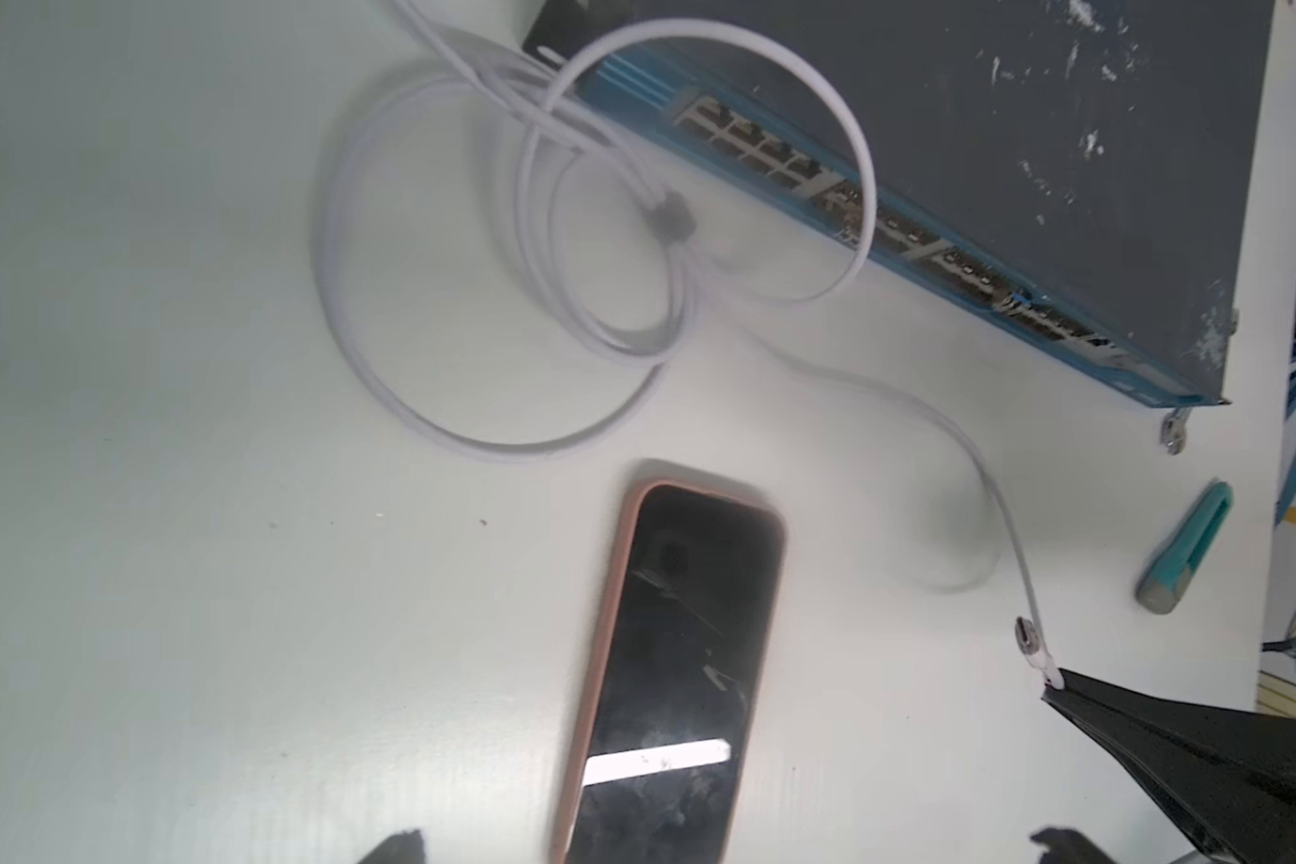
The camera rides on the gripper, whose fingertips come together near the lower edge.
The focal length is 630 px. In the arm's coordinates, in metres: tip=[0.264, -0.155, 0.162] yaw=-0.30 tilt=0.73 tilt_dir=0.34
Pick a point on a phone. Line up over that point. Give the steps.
Phone: pixel (696, 558)
Where the gripper would land: (480, 637)
Error right in the image: about 0.079 m
Error up in the image: about 0.019 m
Image right, in the arm's axes = (cos(yaw), sin(yaw)) = (cos(-0.30), sin(-0.30)) = (0.955, -0.296)
Image up, in the arm's axes = (-sin(yaw), cos(yaw)) = (0.296, 0.955)
Move = error right * image right + error up * image up = 0.079 * (0.955, -0.296) + 0.019 * (0.296, 0.955) = (0.081, -0.005) m
Goal = tip + move = (0.264, -0.155) + (0.081, -0.005) = (0.345, -0.160) m
Length of the move = sqrt(0.081^2 + (-0.005)^2) = 0.081 m
Lined up to begin with (within 0.02 m)? 0.081 >= 0.02, so no
